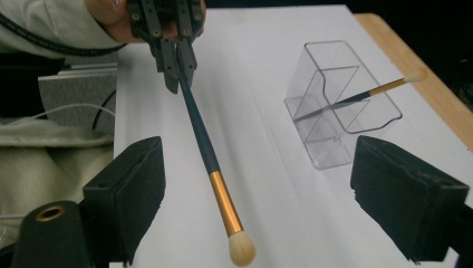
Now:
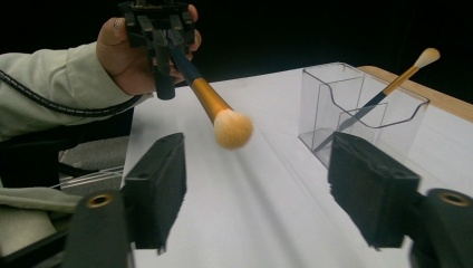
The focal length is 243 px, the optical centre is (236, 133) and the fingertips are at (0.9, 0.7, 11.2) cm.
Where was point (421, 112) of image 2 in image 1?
[390, 125]
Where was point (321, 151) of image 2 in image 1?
[303, 122]
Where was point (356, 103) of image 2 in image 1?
[341, 91]
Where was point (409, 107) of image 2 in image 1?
[384, 115]
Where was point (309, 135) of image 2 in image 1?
[295, 101]
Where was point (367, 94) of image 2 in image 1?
[354, 86]
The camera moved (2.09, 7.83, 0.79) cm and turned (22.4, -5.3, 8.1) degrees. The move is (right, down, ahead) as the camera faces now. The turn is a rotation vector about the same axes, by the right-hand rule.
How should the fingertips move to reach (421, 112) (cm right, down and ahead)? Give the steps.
Match in image 1: (390, 125)
Lens distortion: small
Without the rotation = (390, 125) rotated by (-22.4, 5.3, -8.1) degrees = (437, 199)
Disparity in y = 199 - 112 = 87 px
Pixels from centre = 199 - 133 = 66 px
Depth = (focal length * move down - pixels from centre * move ahead) / disparity = (243 * 7.83 - 66 * 0.79) / 87 = (1902.69 - 52.14) / 87 = 1850.55 / 87 = 21.3 cm
Right of the camera ≈ 16.4 cm
Down from the camera ≈ -1.9 cm
From the fingertips = (right, down, depth) - fingertips = (16.4, -1.9, 21.3) - (0.9, 0.7, 11.2) = (15.5, -2.6, 10.1) cm
Is that point where the fingertips would close? no
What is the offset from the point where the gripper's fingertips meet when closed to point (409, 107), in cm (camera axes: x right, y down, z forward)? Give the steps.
Match in image 1: (384, 115)
Lens distortion: small
Without the rotation = (384, 115) rotated by (-22.4, 5.3, -8.1) degrees = (425, 189)
Disparity in y = 189 - 107 = 82 px
Pixels from centre = 189 - 133 = 56 px
Depth = (focal length * move down - pixels from centre * move ahead) / disparity = (243 * 7.83 - 56 * 0.79) / 82 = (1902.69 - 44.24) / 82 = 1858.45 / 82 = 22.7 cm
Right of the camera ≈ 16.4 cm
Down from the camera ≈ -2.5 cm
From the fingertips = (right, down, depth) - fingertips = (16.4, -2.5, 22.7) - (0.9, 0.7, 11.2) = (15.5, -3.2, 11.5) cm
Is that point where the fingertips would close? no
